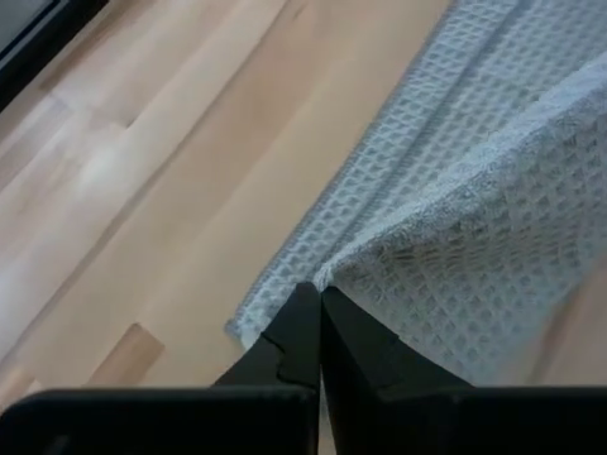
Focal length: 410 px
Query: Give the 3D distance separating the spot at pixel (230,171) and the spot at pixel (337,338). Report lengths in cm. Number only.
Result: 16.4
Query: Can you tell how far the spot at pixel (10,239) is from the camera? Report lengths in cm. Number only.
Result: 23.0
Query: What distance is the spot at pixel (596,276) from the camera at? Report lengths in cm. Number only.
Result: 18.4
Query: Camera-to-spot at pixel (14,325) range? Report lengths in cm. Number only.
Result: 20.9
